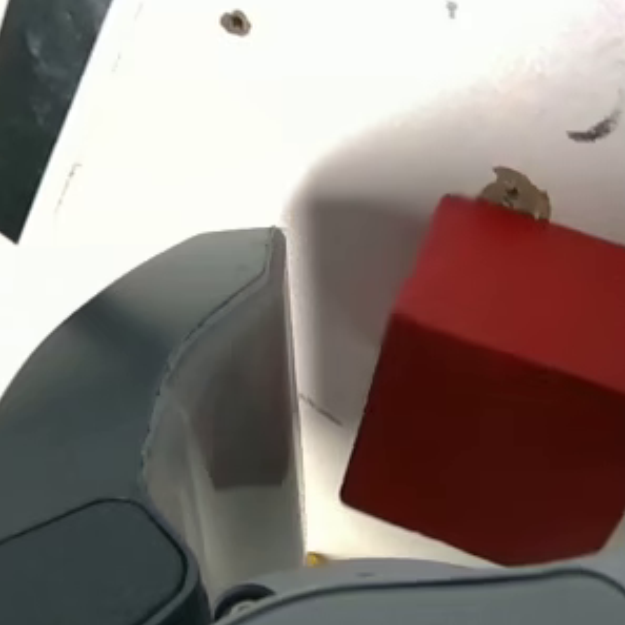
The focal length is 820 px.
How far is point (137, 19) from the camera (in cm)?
14.4
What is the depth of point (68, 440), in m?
0.08
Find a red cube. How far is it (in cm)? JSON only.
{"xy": [512, 386], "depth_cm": 10.7}
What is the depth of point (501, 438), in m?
0.11
